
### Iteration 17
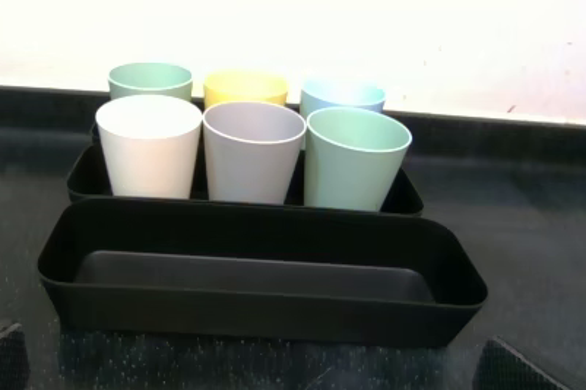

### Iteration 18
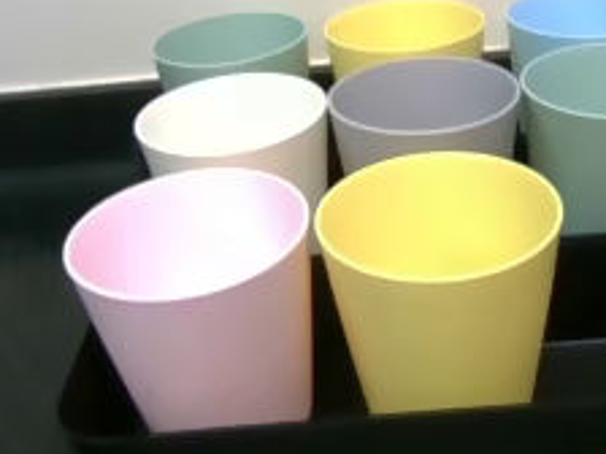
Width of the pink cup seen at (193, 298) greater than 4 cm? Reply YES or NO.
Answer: YES
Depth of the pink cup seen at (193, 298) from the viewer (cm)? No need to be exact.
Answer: 24 cm
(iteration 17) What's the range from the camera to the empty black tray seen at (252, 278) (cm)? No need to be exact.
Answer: 33 cm
